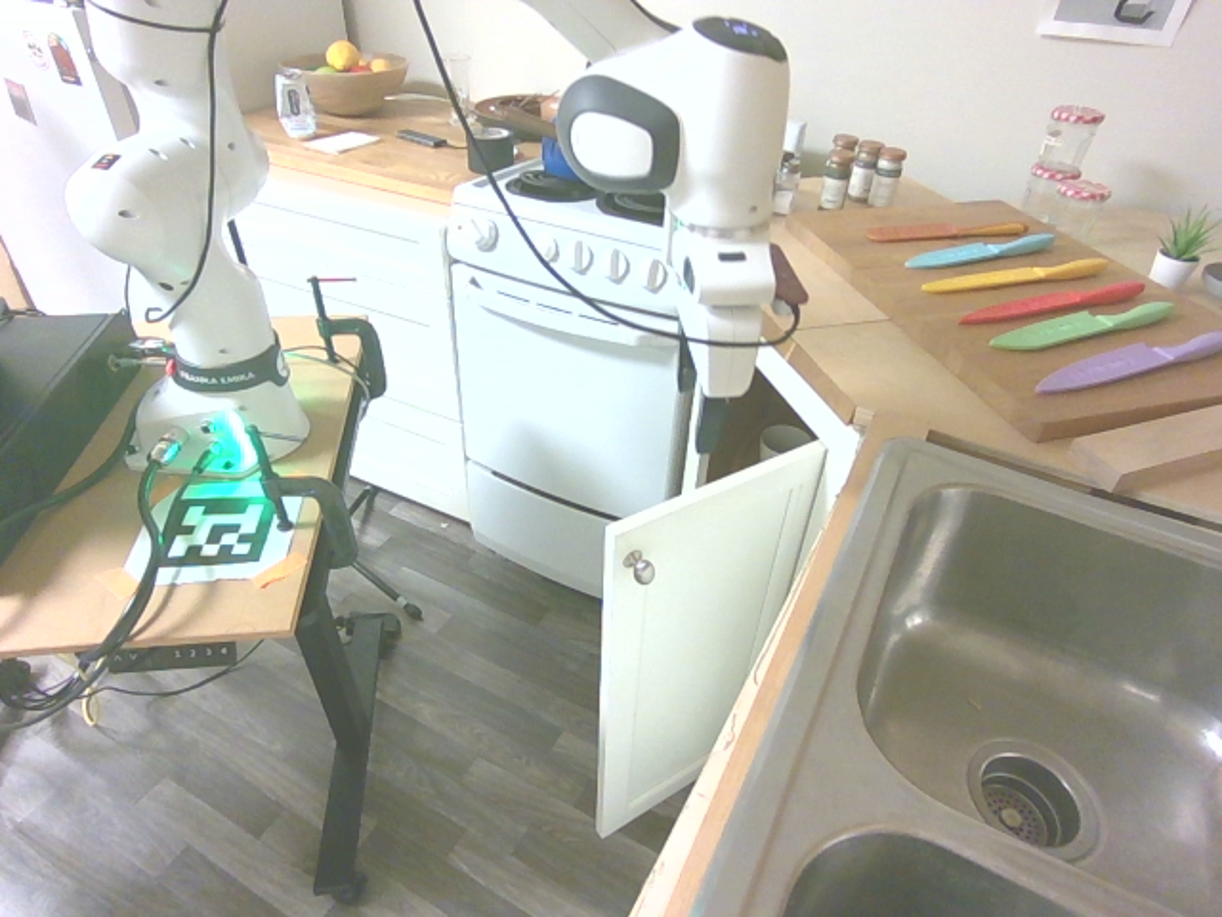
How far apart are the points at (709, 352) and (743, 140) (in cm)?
15.5
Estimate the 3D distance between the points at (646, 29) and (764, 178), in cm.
18.8
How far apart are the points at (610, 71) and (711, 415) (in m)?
0.295
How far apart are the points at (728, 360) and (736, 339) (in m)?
0.018
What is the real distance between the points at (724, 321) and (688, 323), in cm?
10.2
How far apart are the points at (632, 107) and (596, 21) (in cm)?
15.2
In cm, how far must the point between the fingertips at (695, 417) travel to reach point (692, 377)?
4.5
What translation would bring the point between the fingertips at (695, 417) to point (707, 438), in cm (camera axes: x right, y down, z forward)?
0.6, 2.3, -4.6
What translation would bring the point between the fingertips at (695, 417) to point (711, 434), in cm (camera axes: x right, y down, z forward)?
0.9, 1.9, -5.0
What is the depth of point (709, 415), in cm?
68.9
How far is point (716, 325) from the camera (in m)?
0.585
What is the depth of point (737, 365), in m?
0.601
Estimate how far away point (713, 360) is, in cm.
59.6
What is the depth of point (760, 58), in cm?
51.2
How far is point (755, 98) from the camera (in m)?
0.522
